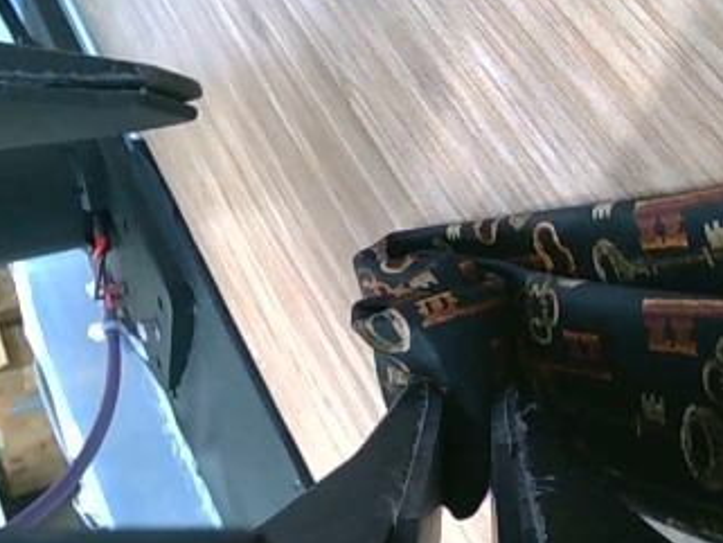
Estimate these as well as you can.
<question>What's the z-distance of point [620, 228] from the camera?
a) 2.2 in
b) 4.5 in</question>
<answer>b</answer>
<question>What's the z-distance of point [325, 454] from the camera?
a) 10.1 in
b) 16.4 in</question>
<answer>a</answer>
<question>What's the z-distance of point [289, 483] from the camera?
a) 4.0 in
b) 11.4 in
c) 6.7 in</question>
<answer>b</answer>
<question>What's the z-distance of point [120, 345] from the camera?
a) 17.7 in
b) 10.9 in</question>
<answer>a</answer>
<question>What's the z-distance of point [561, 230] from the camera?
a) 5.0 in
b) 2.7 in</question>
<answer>a</answer>
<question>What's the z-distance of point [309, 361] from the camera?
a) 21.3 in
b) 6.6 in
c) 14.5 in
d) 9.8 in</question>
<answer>d</answer>
